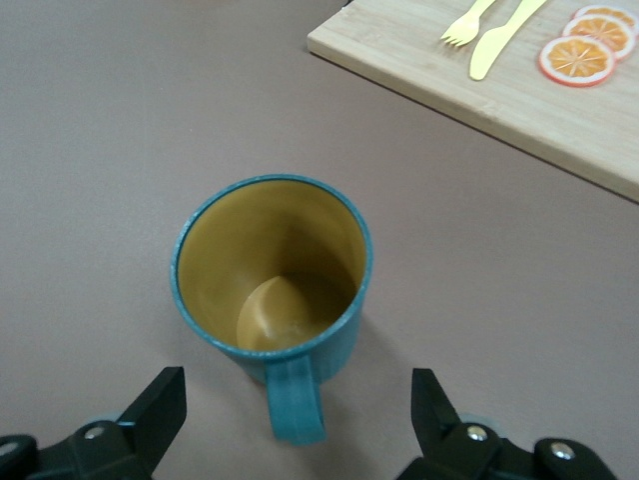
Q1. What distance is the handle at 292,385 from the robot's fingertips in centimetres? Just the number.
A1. 2.6

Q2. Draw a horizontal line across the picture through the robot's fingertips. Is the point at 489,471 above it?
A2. no

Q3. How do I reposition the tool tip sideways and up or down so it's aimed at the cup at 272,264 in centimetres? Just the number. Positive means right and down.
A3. [-2.1, -4.3]

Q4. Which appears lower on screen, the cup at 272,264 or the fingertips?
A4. the fingertips

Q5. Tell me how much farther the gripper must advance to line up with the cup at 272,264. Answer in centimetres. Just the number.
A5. 8.0

